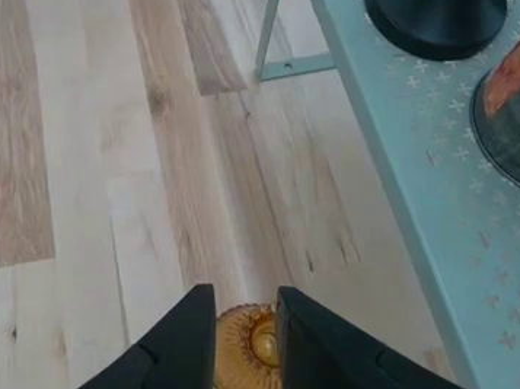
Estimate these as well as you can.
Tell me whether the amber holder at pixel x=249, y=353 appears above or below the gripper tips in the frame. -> Below
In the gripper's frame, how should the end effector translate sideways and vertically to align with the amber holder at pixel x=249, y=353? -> 1.4 cm to the right, then 9.3 cm down
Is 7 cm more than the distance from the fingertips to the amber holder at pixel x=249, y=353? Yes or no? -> No
